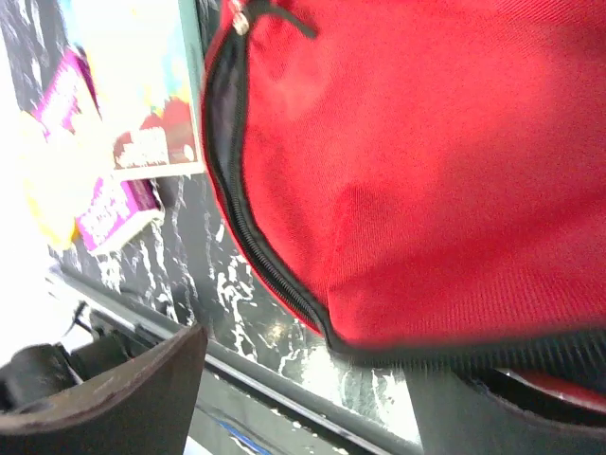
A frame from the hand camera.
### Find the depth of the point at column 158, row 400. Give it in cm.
Around 9.9 centimeters.

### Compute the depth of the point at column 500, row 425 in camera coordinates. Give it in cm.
Estimated at 7.2 centimeters.

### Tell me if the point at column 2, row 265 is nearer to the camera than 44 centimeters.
No.

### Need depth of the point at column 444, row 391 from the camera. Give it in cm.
Maybe 9.5 centimeters.

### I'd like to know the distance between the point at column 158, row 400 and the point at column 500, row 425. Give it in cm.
Straight line: 8.3 centimeters.

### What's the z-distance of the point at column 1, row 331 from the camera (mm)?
669 millimeters from the camera.

